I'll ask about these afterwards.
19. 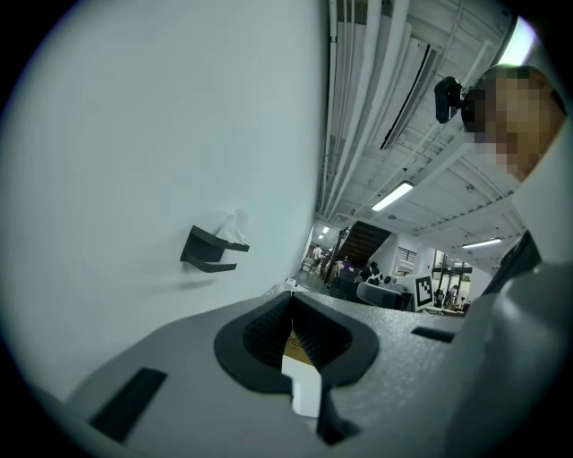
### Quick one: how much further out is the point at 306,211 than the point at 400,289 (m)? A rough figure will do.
That's about 2.0 meters.

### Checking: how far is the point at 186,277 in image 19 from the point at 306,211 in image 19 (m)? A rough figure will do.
Approximately 2.0 meters.

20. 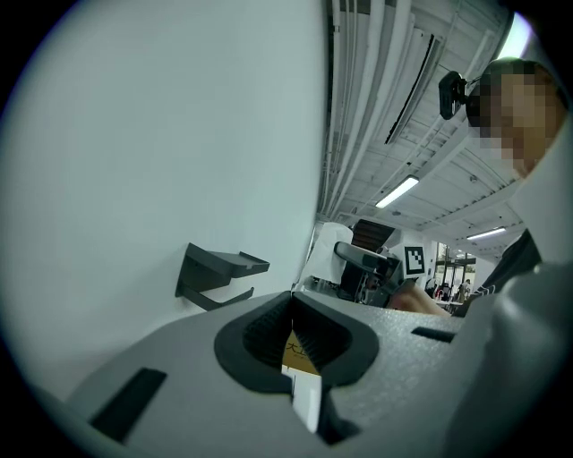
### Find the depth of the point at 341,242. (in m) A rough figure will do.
Looks like 0.2 meters.

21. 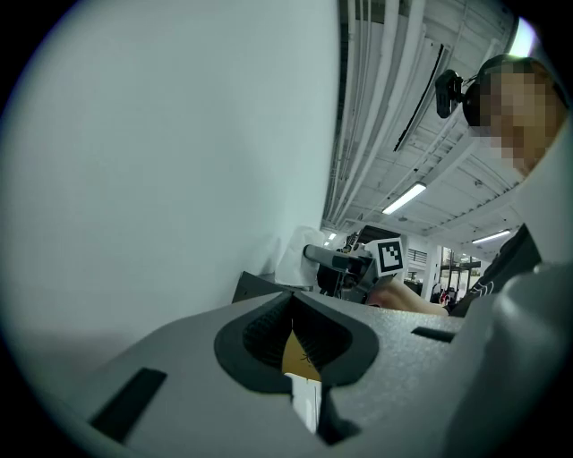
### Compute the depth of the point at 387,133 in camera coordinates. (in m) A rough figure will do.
Roughly 1.1 meters.

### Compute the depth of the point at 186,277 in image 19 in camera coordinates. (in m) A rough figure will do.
That's 0.3 meters.

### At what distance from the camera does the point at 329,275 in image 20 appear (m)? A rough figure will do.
That's 0.2 meters.

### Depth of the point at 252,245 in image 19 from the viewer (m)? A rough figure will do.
Roughly 0.7 meters.

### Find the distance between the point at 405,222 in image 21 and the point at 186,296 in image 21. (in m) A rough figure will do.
Estimated: 4.1 meters.

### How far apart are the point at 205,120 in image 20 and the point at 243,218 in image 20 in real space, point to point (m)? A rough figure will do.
About 0.2 meters.

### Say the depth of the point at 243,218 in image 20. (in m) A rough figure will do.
Its depth is about 0.3 meters.

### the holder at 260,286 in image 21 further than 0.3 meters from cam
Nope.

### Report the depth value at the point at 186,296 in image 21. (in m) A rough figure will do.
About 0.1 meters from the camera.

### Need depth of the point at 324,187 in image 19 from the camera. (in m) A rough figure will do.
The depth is 2.5 meters.

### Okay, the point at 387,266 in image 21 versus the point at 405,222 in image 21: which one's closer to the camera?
Pretty sure it's the point at 387,266 in image 21.

